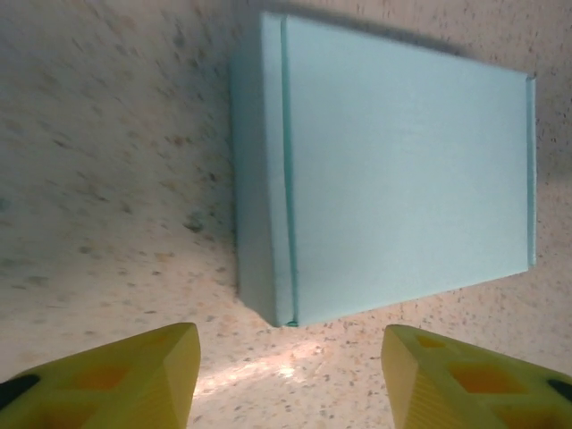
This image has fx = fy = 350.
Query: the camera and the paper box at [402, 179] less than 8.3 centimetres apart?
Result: no
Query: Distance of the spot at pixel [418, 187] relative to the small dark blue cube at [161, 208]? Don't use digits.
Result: small dark blue cube not visible
